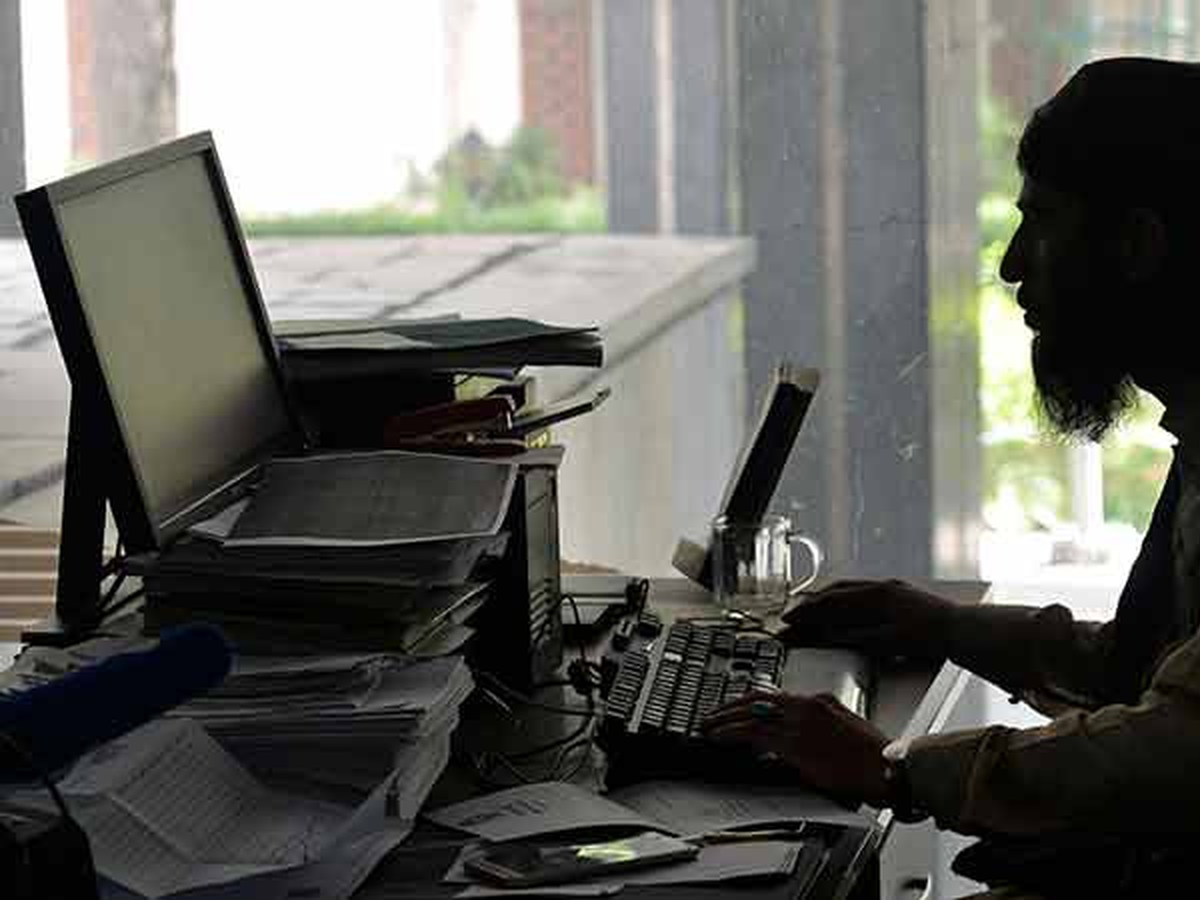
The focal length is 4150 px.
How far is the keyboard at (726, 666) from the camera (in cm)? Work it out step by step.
Opposite edges: (599, 700), (868, 700)
Real size across the view ≈ 22.9 cm
Size in pixels = 868 - 599 = 269 px
Distance from the camera = focal length · real size / size in pixels = 4150 · 22.9 / 269 = 353.3 cm
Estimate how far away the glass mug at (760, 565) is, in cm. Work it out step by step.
Opposite edges: (709, 564), (823, 564)
Real size across the view ≈ 10.9 cm
Size in pixels = 823 - 709 = 114 px
Distance from the camera = focal length · real size / size in pixels = 4150 · 10.9 / 114 = 396.8 cm
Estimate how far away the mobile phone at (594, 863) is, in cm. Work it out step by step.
Opposite edges: (463, 868), (699, 851)
Real size across the view ≈ 17.9 cm
Size in pixels = √((699 - 463)² + (868 - 851)²) = 237 px
Distance from the camera = focal length · real size / size in pixels = 4150 · 17.9 / 237 = 313.4 cm
